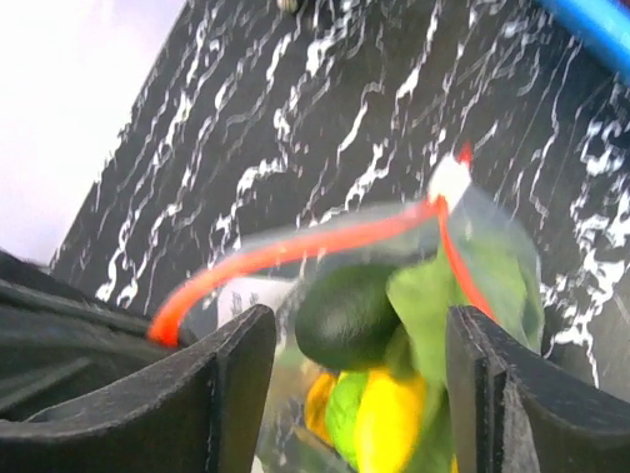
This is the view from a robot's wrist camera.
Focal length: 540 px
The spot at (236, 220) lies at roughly 57 cm from the camera.
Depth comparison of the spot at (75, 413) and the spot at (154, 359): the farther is the spot at (154, 359).
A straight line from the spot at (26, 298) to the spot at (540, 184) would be 34 cm long.
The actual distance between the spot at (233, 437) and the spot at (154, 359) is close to 10 cm.
